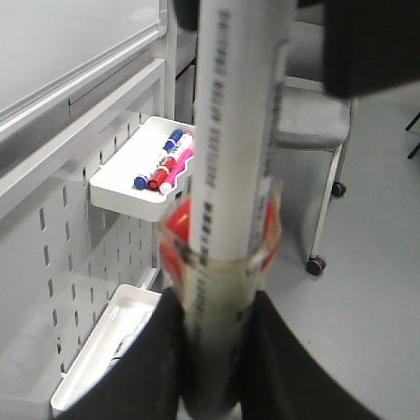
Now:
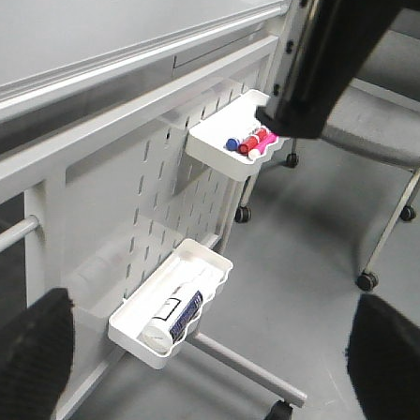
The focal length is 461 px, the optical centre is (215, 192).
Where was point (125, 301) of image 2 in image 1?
[64, 375]
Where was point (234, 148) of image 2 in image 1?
[144, 186]
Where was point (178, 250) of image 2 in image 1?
[114, 300]
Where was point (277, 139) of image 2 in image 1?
[185, 165]
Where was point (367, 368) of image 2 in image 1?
on the gripper
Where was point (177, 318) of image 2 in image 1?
hidden
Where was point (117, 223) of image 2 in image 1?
[29, 303]
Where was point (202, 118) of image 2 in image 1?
[101, 163]
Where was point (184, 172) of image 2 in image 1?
[97, 222]
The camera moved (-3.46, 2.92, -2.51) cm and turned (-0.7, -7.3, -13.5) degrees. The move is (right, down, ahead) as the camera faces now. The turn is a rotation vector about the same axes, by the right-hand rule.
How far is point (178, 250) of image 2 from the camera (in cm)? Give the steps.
Same point in image 1: (114, 300)
Lens distortion: small
Corrected for the turn = (114, 300) rotated by (0.7, 7.3, 13.5) degrees = (153, 273)
Disparity in x = 153 - 178 = -25 px
Pixels from centre = 153 - 215 = -62 px
Depth = (focal length · move right - pixels from centre · move ahead) / disparity = (461 · (-3.46) - (-62) · (-2.51)) / (-25) = (-1595.06 - 155.62) / (-25) = -1750.68 / (-25) = 70.0 cm
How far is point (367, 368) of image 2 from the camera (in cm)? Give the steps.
Same point in image 1: it moves with the camera, so can't triangulate
Depth ≈ 10.4 cm
